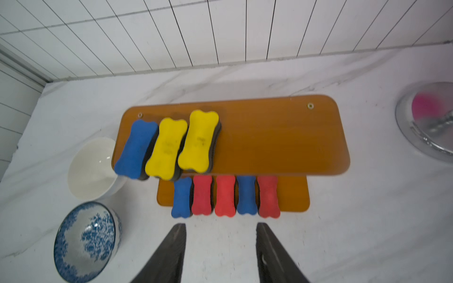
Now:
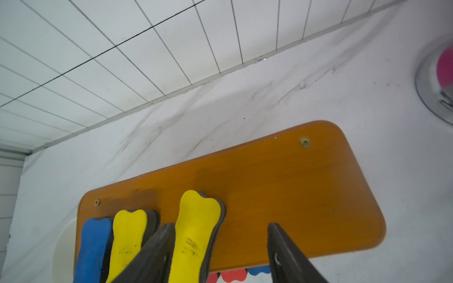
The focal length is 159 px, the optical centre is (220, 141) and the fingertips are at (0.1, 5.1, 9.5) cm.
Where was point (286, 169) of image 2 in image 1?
[293, 119]
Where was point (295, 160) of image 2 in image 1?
[301, 116]
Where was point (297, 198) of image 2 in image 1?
[296, 138]
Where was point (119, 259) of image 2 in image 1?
[161, 148]
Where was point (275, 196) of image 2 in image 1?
[281, 134]
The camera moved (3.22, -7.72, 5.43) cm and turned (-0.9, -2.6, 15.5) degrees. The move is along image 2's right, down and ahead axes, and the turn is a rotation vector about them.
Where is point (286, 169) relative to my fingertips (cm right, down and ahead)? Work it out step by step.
Same point in image 1: (293, 119)
Lens distortion: small
With the camera's turn undone = (293, 119) rotated by (0.9, 2.6, -15.5) degrees = (293, 96)
Parallax in y = 96 - 169 = -73 px
Pixels from centre = 96 - 141 = -45 px
Depth = (focal length * move down - pixels from centre * move ahead) / parallax = (159 * (-7.72) - (-45) * 5.43) / (-73) = (-1227.48 - (-244.35)) / (-73) = -983.13 / (-73) = 13.5 cm
Right of the camera: about 5.6 cm
Down from the camera: about 2.2 cm
Offset = (right, down, depth) - fingertips = (5.6, 2.2, 13.5) - (0.1, 5.1, 9.5) = (5.5, -2.9, 4.0) cm
Between the fingers? no
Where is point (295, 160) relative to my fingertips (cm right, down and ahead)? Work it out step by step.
Same point in image 1: (301, 116)
Lens distortion: small
With the camera's turn undone = (301, 116) rotated by (0.9, 2.6, -15.5) degrees = (300, 91)
Parallax in y = 91 - 160 = -69 px
Pixels from centre = 91 - 141 = -50 px
Depth = (focal length * move down - pixels from centre * move ahead) / parallax = (159 * (-7.72) - (-50) * 5.43) / (-69) = (-1227.48 - (-271.5)) / (-69) = -955.98 / (-69) = 13.9 cm
Right of the camera = (x - centre x) * depth / focal length = (295 - 220) * 13.9 / 159 = 6.6 cm
Down from the camera = (y - centre y) * depth / focal length = (160 - 141) * 13.9 / 159 = 1.7 cm
Offset = (right, down, depth) - fingertips = (6.6, 1.7, 13.9) - (0.1, 5.1, 9.5) = (6.5, -3.4, 4.4) cm
Between the fingers? no
